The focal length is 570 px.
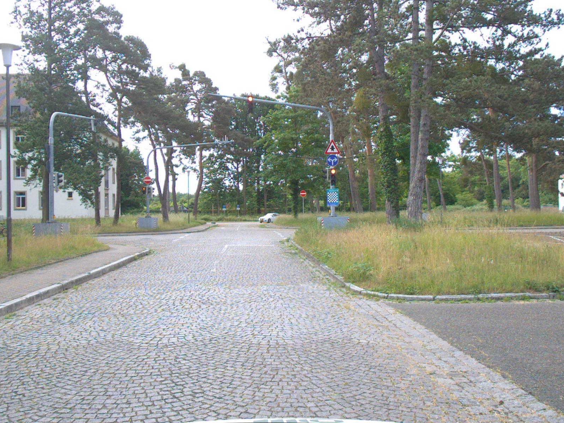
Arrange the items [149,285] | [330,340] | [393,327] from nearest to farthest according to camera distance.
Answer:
[330,340], [393,327], [149,285]

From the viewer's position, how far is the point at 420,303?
9.73m

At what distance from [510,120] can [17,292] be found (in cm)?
2732

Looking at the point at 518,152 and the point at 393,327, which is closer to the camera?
the point at 393,327

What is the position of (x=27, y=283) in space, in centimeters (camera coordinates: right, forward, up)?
(-548, 1215, -148)

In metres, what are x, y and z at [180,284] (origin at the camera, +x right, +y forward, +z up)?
(-2.13, 11.93, -1.47)

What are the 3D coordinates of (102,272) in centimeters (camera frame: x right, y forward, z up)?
(-482, 1514, -156)

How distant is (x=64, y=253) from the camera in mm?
18215

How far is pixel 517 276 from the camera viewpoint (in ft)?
35.1

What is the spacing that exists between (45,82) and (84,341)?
132 feet

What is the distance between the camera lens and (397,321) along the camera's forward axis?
825 centimetres

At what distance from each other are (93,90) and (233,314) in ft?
132

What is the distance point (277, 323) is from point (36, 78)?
132ft

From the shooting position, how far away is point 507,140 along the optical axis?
29.9 metres

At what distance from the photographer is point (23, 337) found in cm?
725

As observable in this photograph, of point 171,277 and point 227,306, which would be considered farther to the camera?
point 171,277

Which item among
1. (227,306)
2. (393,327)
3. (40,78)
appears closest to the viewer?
(393,327)

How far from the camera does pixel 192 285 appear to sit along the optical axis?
464 inches

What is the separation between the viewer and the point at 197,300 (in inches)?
383

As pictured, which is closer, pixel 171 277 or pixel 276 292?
pixel 276 292

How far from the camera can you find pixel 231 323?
7658 mm

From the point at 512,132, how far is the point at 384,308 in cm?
2196

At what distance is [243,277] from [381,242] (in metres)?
3.86
